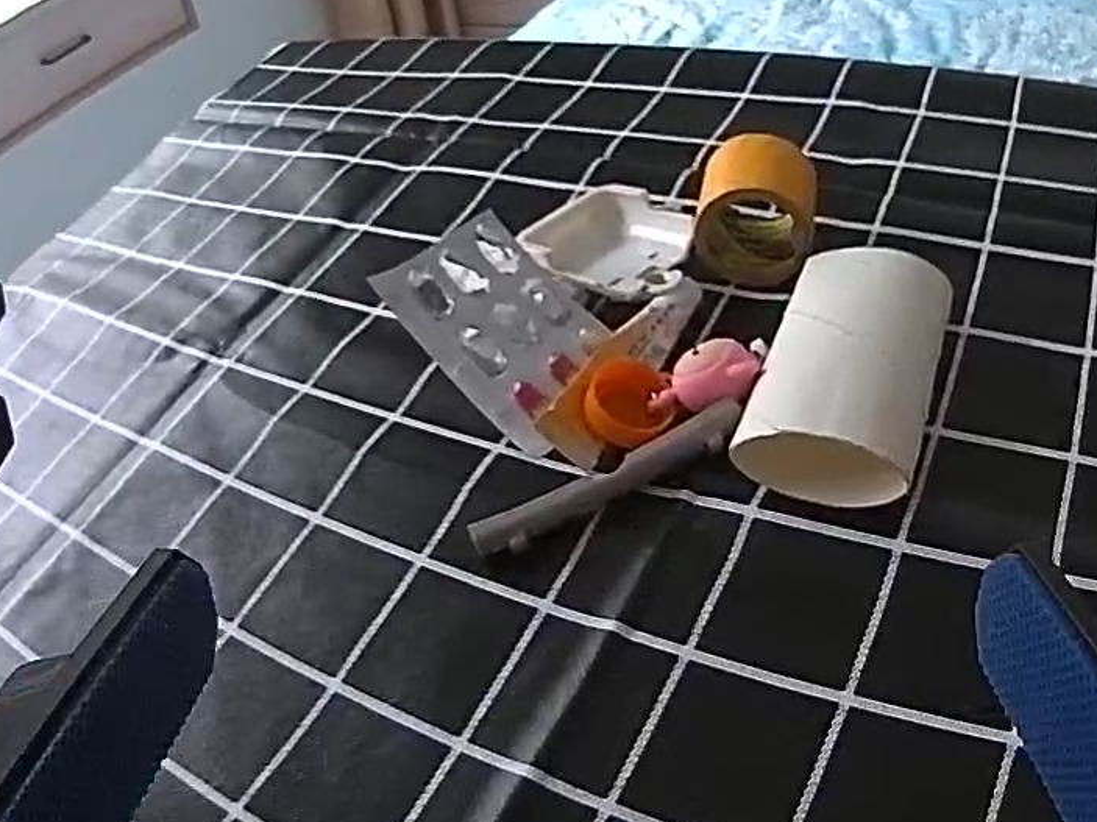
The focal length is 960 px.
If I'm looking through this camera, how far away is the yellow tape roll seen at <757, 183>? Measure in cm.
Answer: roughly 36.0 cm
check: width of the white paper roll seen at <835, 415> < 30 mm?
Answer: nope
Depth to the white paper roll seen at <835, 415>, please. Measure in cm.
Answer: roughly 28.4 cm
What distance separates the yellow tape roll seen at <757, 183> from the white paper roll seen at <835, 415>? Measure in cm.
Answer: roughly 11.1 cm
